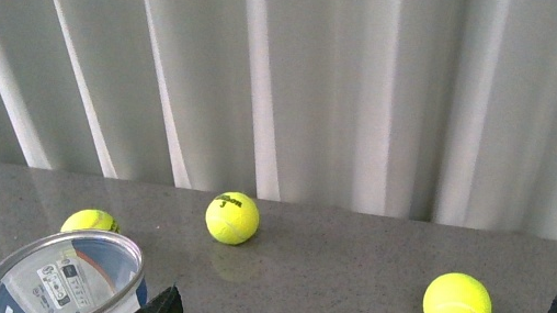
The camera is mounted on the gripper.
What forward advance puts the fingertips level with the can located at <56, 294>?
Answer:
10.9 cm.
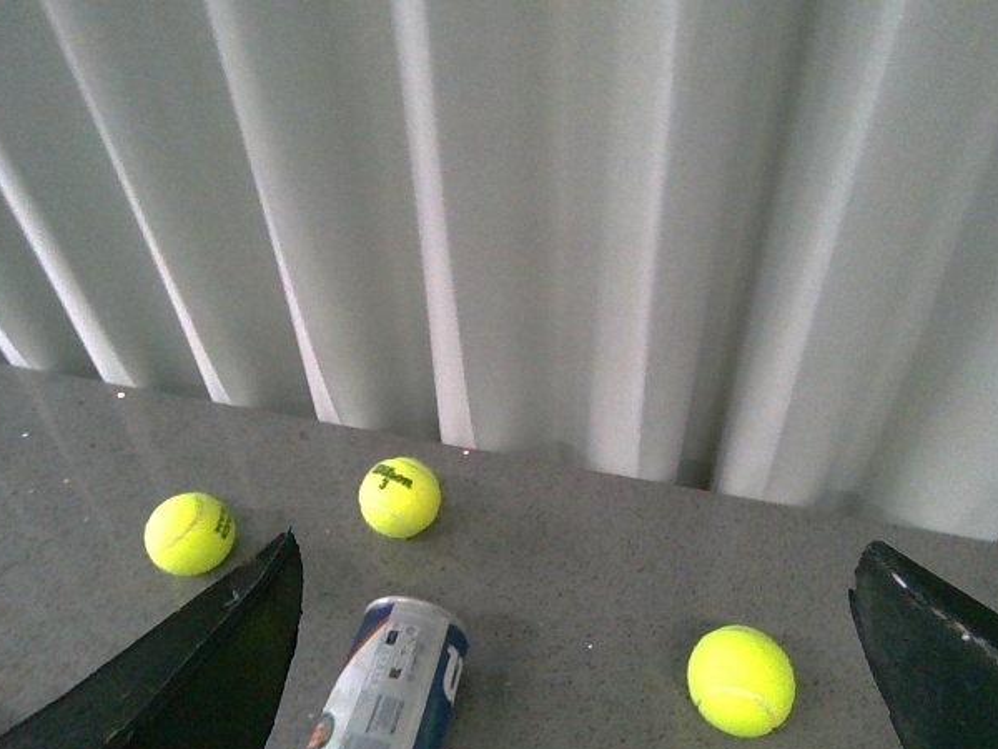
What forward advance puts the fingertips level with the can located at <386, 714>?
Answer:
16.5 cm.
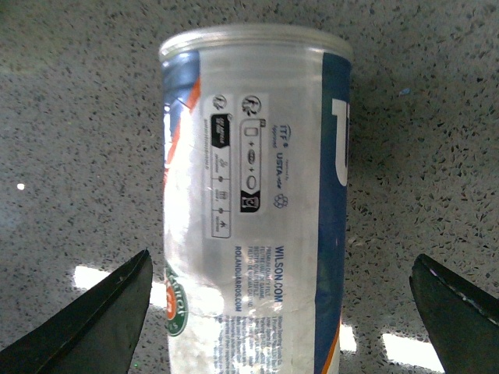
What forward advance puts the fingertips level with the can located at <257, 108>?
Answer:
1.7 cm.
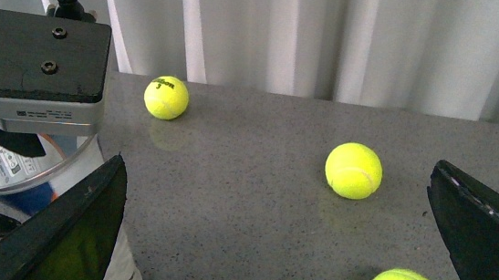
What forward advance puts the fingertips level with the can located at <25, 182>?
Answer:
6.8 cm.
